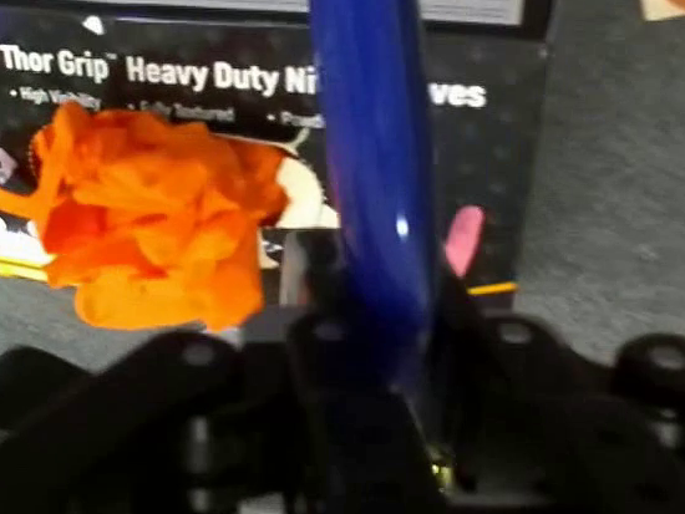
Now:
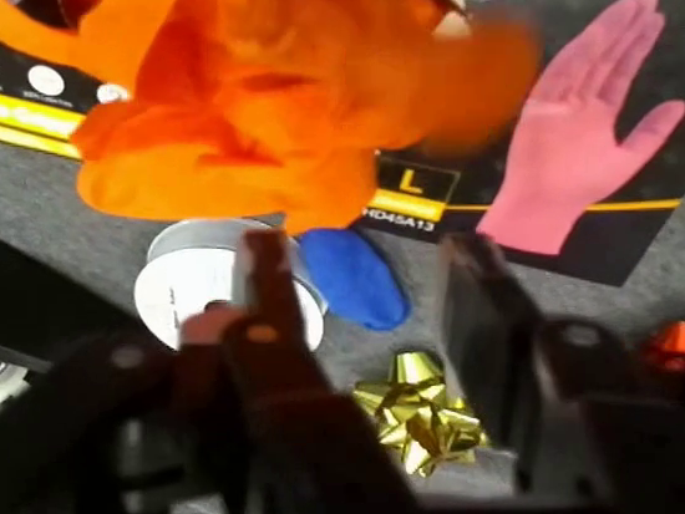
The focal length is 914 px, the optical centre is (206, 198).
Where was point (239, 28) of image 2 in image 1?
[115, 183]
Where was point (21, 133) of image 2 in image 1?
[35, 271]
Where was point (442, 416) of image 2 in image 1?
hidden
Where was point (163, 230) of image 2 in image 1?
hidden
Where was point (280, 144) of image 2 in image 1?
[162, 265]
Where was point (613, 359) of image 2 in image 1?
on the gripper
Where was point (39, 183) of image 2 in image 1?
hidden
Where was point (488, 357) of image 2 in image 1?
on the gripper
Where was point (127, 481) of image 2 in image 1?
on the gripper
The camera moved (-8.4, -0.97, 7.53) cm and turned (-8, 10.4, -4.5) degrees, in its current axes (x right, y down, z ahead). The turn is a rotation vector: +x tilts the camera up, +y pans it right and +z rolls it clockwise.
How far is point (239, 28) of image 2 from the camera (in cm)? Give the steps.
Same point in image 1: (115, 183)
Lens distortion: small
With the camera's turn undone = (115, 183) rotated by (8, -10.4, 4.5) degrees = (-53, 37)
Parallax in x = -53 - 239 = -292 px
Pixels from centre = -53 - 206 = -259 px
Depth = (focal length · move right - pixels from centre · move ahead) / parallax = (914 · (-8.4) - (-259) · 7.53) / (-292) = (-7677.6 - (-1950.27)) / (-292) = -5727.33 / (-292) = 19.6 cm
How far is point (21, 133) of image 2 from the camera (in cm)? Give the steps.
Same point in image 1: (35, 271)
Lens distortion: small
With the camera's turn undone = (35, 271) rotated by (8, -10.4, 4.5) degrees = (-145, 122)
Parallax in x = -145 - 21 = -166 px
Pixels from centre = -145 - 206 = -351 px
Depth = (focal length · move right - pixels from centre · move ahead) / parallax = (914 · (-8.4) - (-351) · 7.53) / (-166) = (-7677.6 - (-2643.03)) / (-166) = -5034.57 / (-166) = 30.3 cm
